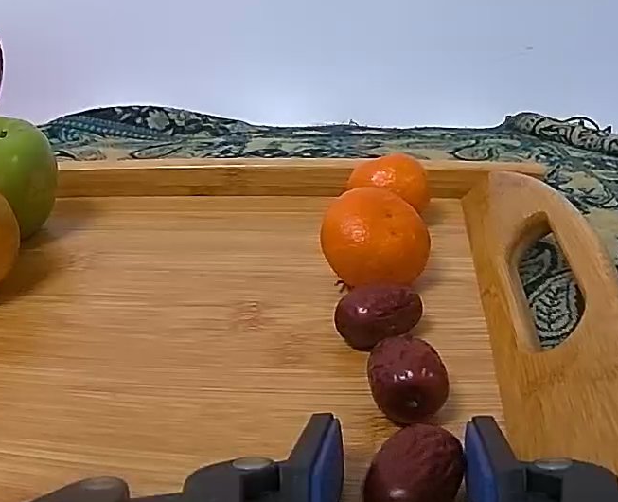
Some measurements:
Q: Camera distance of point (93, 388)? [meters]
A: 0.215
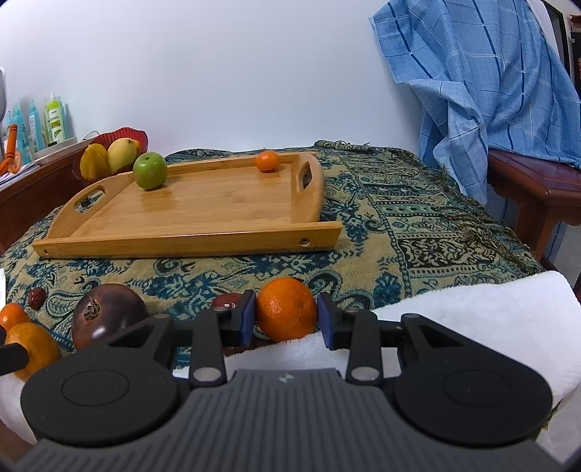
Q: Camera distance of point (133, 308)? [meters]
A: 0.153
